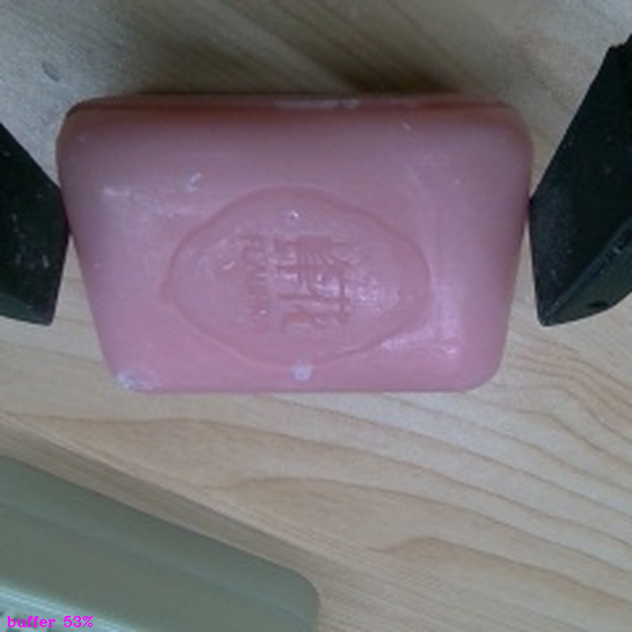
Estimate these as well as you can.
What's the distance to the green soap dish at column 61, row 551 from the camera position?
14.4 cm
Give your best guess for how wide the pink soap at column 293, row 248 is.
6.5 cm
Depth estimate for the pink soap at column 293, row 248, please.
8.2 cm
